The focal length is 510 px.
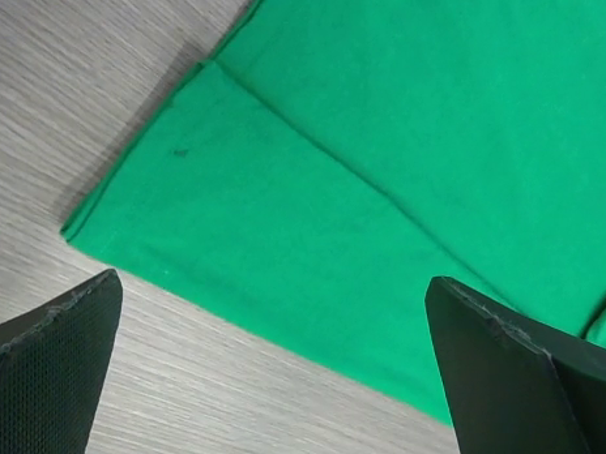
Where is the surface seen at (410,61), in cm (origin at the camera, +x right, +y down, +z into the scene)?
(5.6, -8.5, 26.4)

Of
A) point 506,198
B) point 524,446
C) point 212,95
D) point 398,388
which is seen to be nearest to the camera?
point 524,446

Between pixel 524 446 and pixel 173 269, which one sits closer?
pixel 524 446

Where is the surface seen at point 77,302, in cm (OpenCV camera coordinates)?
(-5.0, 1.7, 11.3)

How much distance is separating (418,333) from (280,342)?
102 millimetres

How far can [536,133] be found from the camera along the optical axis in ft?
1.043

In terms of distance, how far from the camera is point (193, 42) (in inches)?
8.64

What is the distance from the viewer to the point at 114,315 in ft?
0.445

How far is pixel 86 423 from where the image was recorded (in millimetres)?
120

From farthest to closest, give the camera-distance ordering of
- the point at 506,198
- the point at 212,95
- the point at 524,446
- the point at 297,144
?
the point at 506,198, the point at 297,144, the point at 212,95, the point at 524,446

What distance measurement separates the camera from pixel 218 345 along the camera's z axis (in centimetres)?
29.3

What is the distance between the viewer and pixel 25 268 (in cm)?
23.2

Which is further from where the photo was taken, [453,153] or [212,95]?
[453,153]

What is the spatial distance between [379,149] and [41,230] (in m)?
0.173

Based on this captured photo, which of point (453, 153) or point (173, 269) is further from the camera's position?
point (453, 153)

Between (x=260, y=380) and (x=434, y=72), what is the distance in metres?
0.206

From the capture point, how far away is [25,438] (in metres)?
0.090

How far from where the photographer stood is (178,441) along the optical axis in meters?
0.313

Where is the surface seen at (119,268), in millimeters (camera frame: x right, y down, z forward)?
(-90, 20, 250)

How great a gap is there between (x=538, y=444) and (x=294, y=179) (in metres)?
0.194

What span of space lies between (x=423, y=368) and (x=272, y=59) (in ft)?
0.803

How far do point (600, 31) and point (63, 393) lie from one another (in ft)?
1.107

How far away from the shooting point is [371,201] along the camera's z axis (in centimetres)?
29.1
